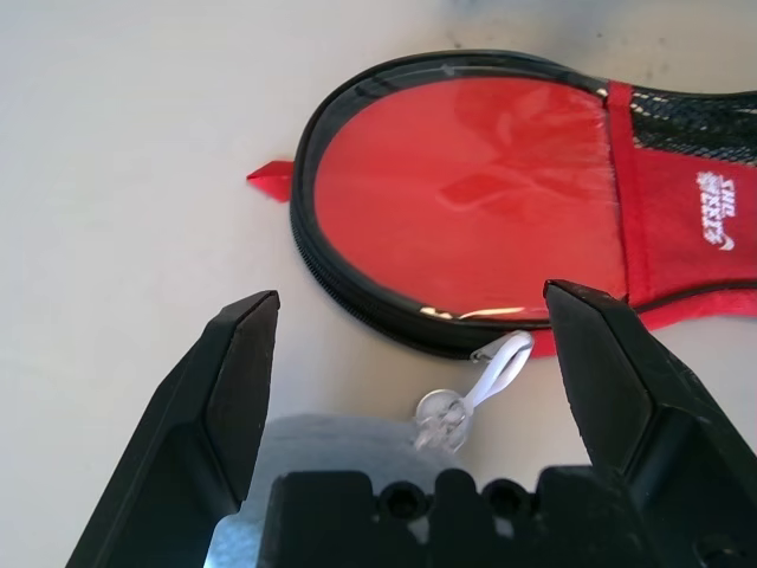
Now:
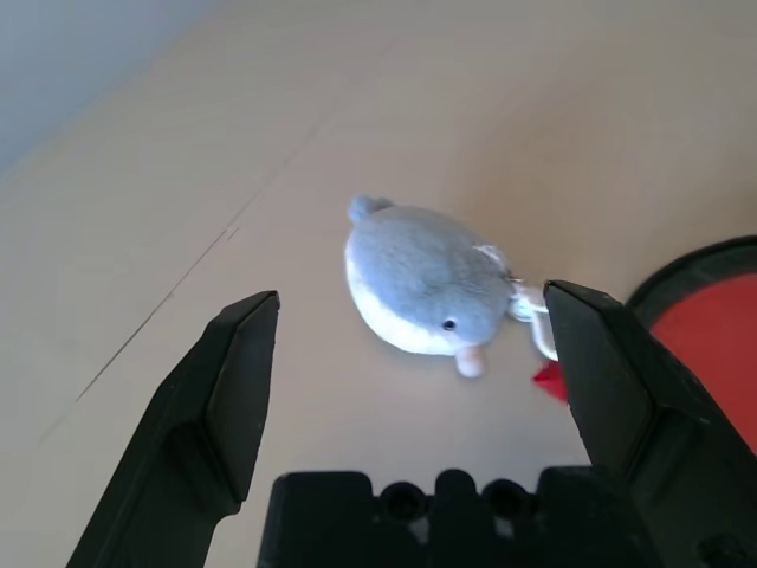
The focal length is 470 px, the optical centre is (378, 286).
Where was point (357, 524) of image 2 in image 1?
on the gripper
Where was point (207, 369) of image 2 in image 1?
on the gripper
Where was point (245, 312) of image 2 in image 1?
on the gripper
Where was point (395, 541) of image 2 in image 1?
on the gripper
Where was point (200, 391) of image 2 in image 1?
on the gripper
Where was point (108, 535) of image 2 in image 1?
on the gripper
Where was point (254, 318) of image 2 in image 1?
on the gripper
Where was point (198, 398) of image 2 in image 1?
on the gripper
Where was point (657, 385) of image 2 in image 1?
on the gripper
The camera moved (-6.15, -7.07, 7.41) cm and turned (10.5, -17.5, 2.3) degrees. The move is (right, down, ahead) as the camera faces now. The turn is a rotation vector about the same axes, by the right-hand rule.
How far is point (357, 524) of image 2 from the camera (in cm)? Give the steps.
Same point in image 1: it moves with the camera, so can't triangulate
Depth ≈ 6.2 cm
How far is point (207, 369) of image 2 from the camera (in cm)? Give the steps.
Same point in image 1: it moves with the camera, so can't triangulate
Depth ≈ 8.8 cm
